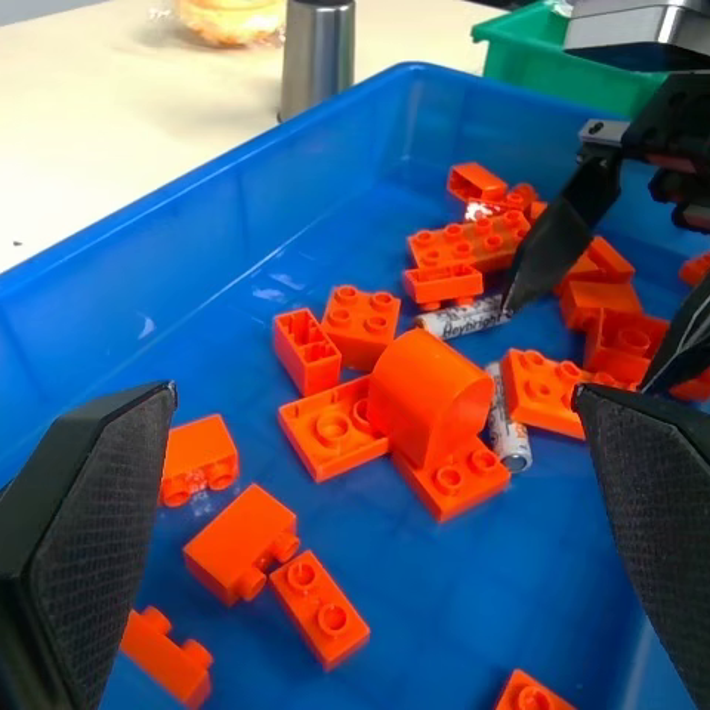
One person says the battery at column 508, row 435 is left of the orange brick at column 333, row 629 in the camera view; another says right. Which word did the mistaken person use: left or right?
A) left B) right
A

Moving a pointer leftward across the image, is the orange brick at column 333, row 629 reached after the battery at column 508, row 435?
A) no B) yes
B

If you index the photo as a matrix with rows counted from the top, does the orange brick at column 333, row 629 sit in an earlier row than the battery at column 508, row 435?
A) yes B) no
B

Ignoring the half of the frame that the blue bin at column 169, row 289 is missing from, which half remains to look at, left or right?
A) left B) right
A

